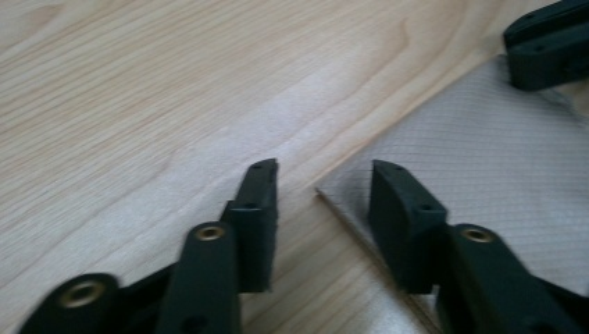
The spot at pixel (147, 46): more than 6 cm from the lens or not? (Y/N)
Y
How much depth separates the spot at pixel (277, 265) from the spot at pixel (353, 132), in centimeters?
2.3 cm
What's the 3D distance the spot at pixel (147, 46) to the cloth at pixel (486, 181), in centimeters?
15.5 cm
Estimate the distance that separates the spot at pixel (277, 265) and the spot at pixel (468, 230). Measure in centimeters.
6.2 cm
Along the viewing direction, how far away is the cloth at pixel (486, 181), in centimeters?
12.2 cm
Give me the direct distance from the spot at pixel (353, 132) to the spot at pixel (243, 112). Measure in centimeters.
4.7 cm
